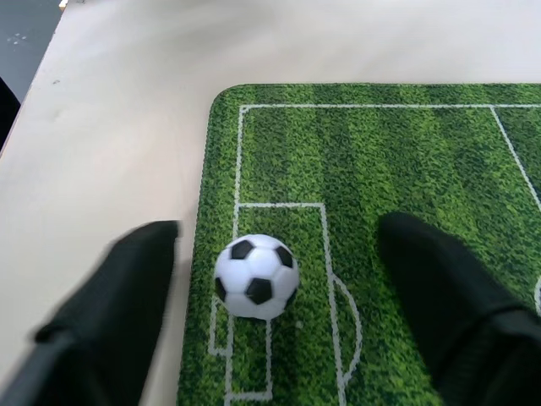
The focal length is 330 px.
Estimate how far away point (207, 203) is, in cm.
11.4
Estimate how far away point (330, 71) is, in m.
0.158
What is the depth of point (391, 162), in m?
0.125
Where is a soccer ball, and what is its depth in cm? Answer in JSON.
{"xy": [256, 271], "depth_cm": 8.4}
